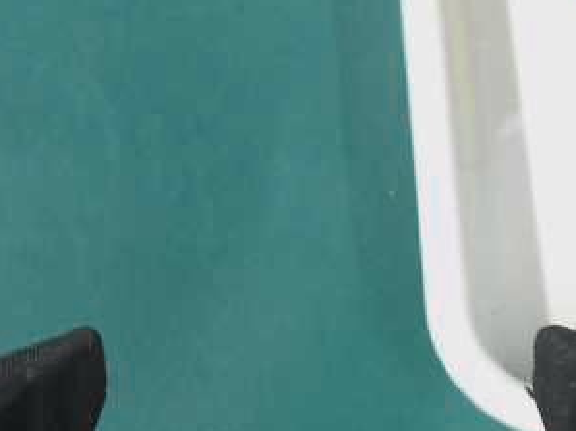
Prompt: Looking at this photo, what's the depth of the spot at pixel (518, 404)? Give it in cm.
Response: 27.5cm.

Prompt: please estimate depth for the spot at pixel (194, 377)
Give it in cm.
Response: 31.4cm.

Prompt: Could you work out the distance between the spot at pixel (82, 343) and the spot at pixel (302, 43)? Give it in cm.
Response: 23.0cm.

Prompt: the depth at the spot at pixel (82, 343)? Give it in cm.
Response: 14.6cm.

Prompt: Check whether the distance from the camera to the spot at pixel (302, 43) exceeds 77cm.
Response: No.

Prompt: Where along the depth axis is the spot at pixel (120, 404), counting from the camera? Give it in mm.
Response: 309mm.

